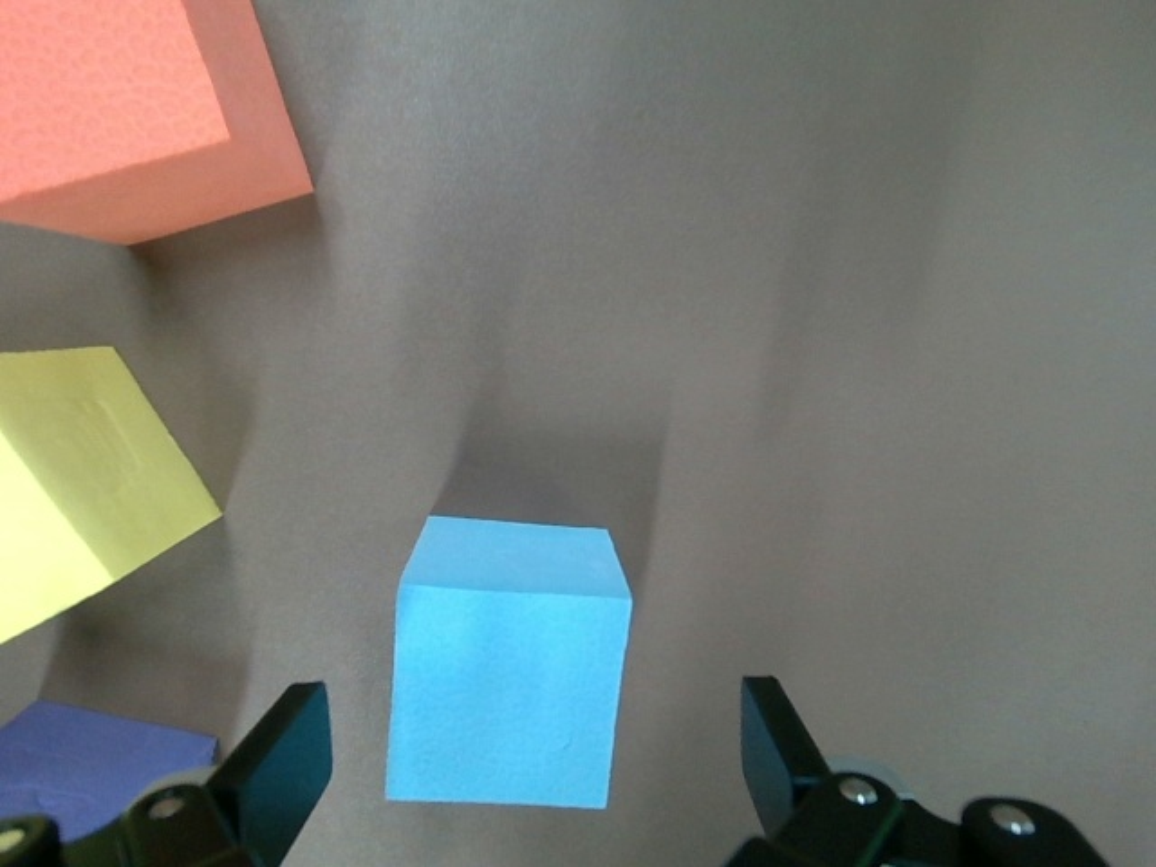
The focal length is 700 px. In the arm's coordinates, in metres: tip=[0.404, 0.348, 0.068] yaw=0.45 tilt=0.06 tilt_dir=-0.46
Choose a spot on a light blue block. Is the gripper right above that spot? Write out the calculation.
Light blue block: at (510, 660)
Spot straight below the gripper: (536, 683)
Gap right in the picture ≈ -0.006 m
Gap up in the picture ≈ 0.006 m
Picture right, in the arm's axes = (cos(yaw), sin(yaw)) = (cos(0.45), sin(0.45)) = (0.900, 0.435)
Picture up, in the arm's axes = (-sin(yaw), cos(yaw)) = (-0.435, 0.900)
Move = gap right · picture right + gap up · picture up = -0.006 · (0.900, 0.435) + 0.006 · (-0.435, 0.900) = (-0.008, 0.003) m
Goal = tip + move = (0.404, 0.348) + (-0.008, 0.003) = (0.396, 0.351) m
Length of the move = √((-0.008)² + 0.003²) = 0.009 m
Lined up (within 0.02 m)? 0.009 < 0.02, so yes
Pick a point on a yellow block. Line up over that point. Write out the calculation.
Yellow block: at (82, 479)
Spot straight below the gripper: (536, 683)
Gap right in the picture ≈ -0.113 m
Gap up in the picture ≈ 0.048 m
Picture right, in the arm's axes = (cos(yaw), sin(yaw)) = (cos(0.45), sin(0.45)) = (0.900, 0.435)
Picture up, in the arm's axes = (-sin(yaw), cos(yaw)) = (-0.435, 0.900)
Move = gap right · picture right + gap up · picture up = -0.113 · (0.900, 0.435) + 0.048 · (-0.435, 0.900) = (-0.123, -0.006) m
Goal = tip + move = (0.404, 0.348) + (-0.123, -0.006) = (0.281, 0.342) m
Length of the move = √((-0.123)² + (-0.006)²) = 0.123 m
Lined up already (within 0.02 m)? 0.123 ≥ 0.02, so no
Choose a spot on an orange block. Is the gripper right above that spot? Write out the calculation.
Orange block: at (136, 109)
Spot straight below the gripper: (536, 683)
Gap right in the picture ≈ -0.081 m
Gap up in the picture ≈ 0.130 m
Picture right, in the arm's axes = (cos(yaw), sin(yaw)) = (cos(0.45), sin(0.45)) = (0.900, 0.435)
Picture up, in the arm's axes = (-sin(yaw), cos(yaw)) = (-0.435, 0.900)
Move = gap right · picture right + gap up · picture up = -0.081 · (0.900, 0.435) + 0.130 · (-0.435, 0.900) = (-0.129, 0.082) m
Goal = tip + move = (0.404, 0.348) + (-0.129, 0.082) = (0.275, 0.430) m
Length of the move = √((-0.129)² + 0.082²) = 0.153 m
Lined up (within 0.02 m)? 0.153 ≥ 0.02, so no
